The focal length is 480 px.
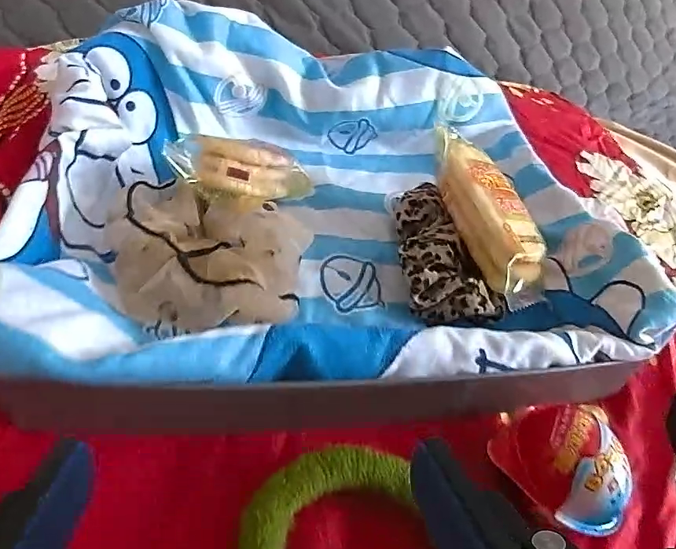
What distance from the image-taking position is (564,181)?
38.8 cm

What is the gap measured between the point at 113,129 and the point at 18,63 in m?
0.234

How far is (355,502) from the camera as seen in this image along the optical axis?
0.549ft

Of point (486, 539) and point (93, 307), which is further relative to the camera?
point (93, 307)

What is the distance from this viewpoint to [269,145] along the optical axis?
23.4 cm

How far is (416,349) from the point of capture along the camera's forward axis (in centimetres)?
17.6

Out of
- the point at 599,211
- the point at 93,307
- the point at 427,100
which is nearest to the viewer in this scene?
the point at 93,307

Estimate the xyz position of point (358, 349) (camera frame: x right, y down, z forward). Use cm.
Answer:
(0.7, 2.6, 16.8)

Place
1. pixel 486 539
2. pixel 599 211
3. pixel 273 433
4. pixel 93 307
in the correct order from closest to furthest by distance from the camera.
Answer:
1. pixel 486 539
2. pixel 93 307
3. pixel 273 433
4. pixel 599 211

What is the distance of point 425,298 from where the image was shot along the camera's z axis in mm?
228

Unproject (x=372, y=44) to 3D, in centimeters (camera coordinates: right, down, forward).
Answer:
(5.1, -28.6, 55.9)

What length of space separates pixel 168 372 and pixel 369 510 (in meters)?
0.090

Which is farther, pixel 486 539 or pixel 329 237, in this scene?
pixel 329 237

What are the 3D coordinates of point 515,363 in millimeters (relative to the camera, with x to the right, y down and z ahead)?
(73, 34, 187)

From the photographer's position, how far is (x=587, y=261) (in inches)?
9.71

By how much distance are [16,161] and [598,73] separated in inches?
31.91

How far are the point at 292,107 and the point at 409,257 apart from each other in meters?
0.141

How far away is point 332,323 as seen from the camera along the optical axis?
222mm

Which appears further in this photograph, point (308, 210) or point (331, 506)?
point (308, 210)

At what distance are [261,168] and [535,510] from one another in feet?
0.635

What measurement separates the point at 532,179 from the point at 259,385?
0.762 feet

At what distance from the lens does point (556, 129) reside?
0.459m

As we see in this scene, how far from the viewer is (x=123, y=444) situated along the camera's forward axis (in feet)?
0.537
